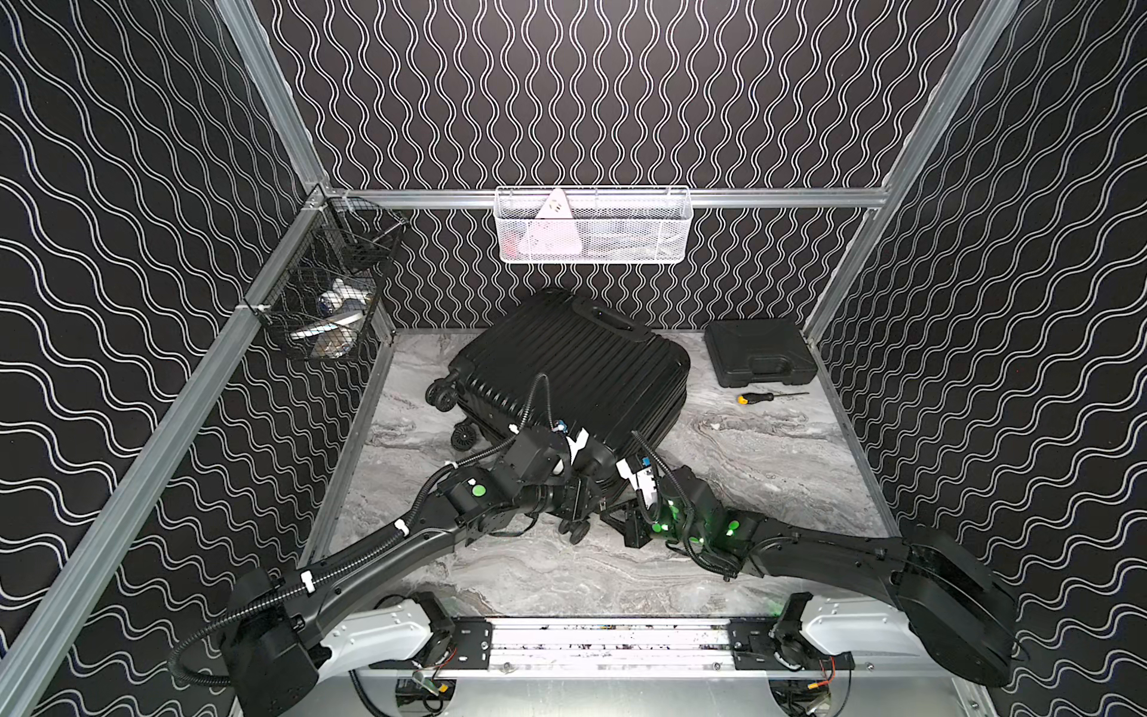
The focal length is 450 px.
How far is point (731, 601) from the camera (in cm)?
80.3
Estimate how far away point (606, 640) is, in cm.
77.1
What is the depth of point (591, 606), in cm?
80.0
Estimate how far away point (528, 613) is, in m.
0.793
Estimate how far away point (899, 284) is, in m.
0.933
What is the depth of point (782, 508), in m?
0.914
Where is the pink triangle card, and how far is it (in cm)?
(554, 231), 87.5 cm
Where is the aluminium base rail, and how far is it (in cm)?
(578, 647), 76.6 cm
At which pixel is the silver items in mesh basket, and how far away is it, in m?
(339, 309), 0.868 m
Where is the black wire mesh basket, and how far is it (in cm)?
(316, 304), 85.9 cm
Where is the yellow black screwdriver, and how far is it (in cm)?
(742, 398), 106.4 cm
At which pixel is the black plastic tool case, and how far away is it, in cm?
(740, 352), 111.6 cm
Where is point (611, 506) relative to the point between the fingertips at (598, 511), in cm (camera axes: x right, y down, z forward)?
2.1, -1.6, -3.0
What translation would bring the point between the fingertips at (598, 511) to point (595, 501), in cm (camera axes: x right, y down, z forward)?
-0.8, -3.8, -7.2
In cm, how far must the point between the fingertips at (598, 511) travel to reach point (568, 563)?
13.5
